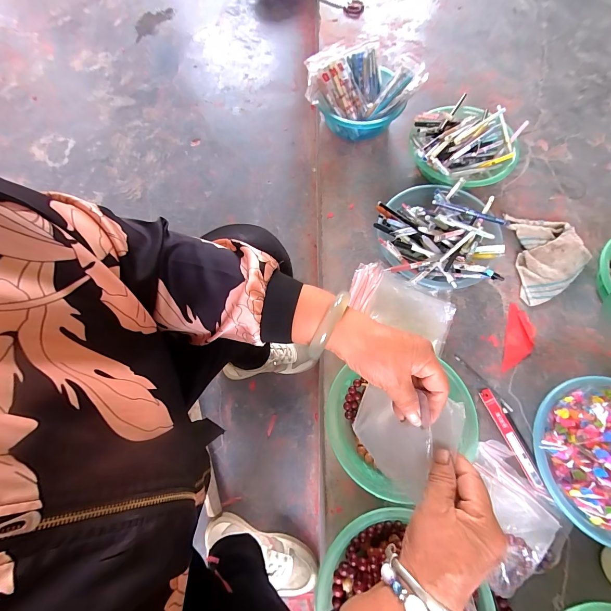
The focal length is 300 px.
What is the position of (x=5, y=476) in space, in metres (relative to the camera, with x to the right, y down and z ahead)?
(-0.142, 0.081, 0.140)

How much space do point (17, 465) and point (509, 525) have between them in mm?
606

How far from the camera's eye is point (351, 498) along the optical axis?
1.666 ft

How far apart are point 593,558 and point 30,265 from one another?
2.683 feet

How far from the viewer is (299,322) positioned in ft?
0.912

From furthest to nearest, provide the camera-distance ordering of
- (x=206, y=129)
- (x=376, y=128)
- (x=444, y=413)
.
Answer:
(x=206, y=129) → (x=376, y=128) → (x=444, y=413)

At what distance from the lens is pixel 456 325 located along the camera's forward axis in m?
0.600

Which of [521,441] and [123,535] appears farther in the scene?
[521,441]

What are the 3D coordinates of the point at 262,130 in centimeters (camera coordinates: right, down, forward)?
(-15.2, -61.7, 104.5)

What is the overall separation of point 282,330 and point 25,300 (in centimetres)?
19.5

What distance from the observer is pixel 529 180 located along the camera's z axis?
0.708m

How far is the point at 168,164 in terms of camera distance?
1.014 metres

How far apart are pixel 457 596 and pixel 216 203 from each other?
100.3cm

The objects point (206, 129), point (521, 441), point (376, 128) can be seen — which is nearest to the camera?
point (521, 441)

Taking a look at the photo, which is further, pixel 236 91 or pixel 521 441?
pixel 236 91

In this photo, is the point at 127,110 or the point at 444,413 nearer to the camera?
the point at 444,413

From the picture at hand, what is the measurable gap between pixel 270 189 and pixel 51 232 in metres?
0.826

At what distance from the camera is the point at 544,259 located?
61.7 cm

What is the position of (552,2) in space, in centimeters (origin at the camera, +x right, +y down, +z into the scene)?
(75.5, -92.5, 90.4)

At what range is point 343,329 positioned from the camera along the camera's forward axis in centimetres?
26.8

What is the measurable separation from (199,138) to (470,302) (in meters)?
1.049

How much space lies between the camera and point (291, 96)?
3.580 feet

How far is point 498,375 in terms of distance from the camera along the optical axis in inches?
22.36
